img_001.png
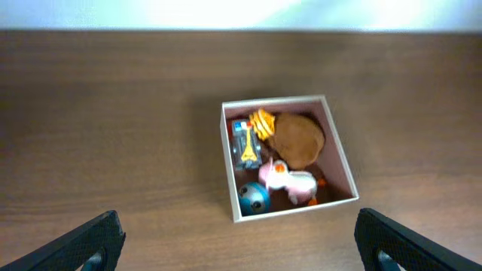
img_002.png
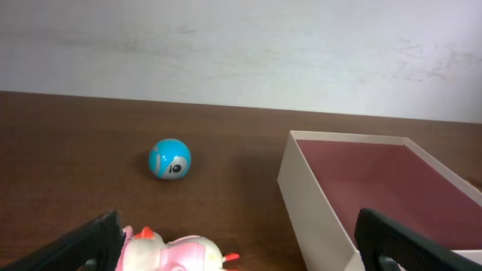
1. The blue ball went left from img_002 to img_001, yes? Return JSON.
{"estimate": "no"}
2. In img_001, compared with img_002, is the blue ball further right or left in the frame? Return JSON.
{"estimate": "right"}
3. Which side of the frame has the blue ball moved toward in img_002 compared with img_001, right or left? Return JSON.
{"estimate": "left"}
